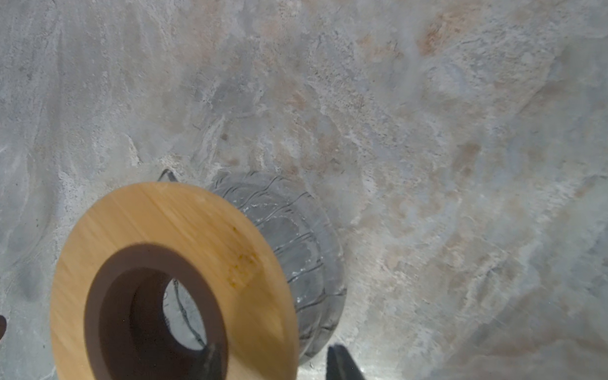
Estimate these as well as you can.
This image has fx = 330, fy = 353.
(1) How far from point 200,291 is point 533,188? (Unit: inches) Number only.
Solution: 6.5
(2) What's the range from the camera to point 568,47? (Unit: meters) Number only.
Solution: 0.169
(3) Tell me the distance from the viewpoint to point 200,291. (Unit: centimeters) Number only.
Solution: 10.5
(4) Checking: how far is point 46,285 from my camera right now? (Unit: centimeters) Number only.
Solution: 27.5
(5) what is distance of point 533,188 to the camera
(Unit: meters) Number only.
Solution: 0.176
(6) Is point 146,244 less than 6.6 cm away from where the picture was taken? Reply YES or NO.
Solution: NO.
